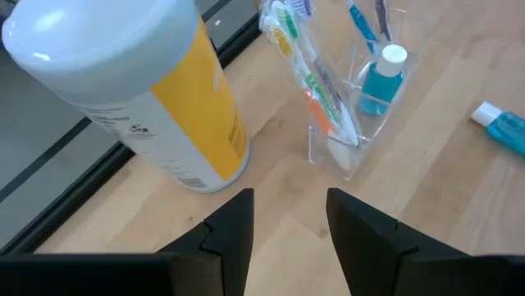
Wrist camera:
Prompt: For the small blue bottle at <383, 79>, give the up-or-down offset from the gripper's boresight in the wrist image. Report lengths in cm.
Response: up 3.2

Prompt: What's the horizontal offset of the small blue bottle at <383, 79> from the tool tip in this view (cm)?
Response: right 10.8

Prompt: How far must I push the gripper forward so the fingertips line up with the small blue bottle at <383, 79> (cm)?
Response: 17.6

